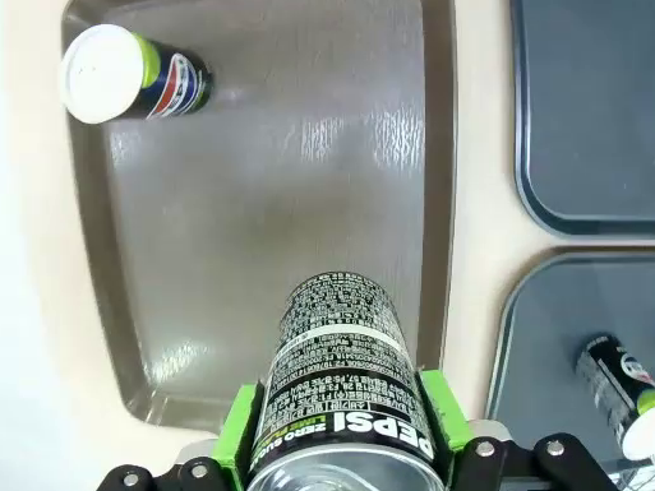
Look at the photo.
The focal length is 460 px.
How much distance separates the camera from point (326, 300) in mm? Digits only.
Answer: 164
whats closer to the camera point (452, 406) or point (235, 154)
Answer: point (452, 406)
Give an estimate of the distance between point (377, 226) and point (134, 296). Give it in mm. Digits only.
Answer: 218
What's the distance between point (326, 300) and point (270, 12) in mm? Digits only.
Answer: 234
